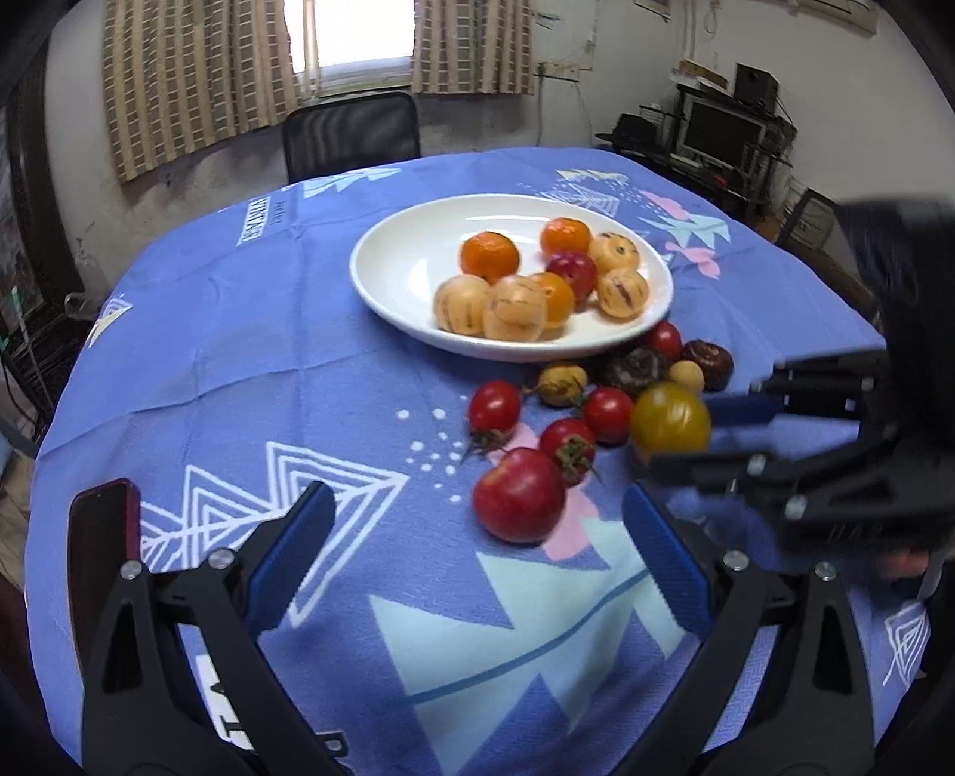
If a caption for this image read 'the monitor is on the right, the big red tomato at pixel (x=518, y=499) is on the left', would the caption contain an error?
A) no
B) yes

A

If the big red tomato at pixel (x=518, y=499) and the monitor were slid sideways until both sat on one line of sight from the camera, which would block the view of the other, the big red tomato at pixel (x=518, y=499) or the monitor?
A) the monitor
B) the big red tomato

B

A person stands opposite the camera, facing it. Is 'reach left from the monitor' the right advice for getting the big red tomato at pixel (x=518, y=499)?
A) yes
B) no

B

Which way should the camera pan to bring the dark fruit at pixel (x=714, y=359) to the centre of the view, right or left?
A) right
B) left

A

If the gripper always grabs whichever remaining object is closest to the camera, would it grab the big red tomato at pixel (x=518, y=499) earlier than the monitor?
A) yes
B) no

A

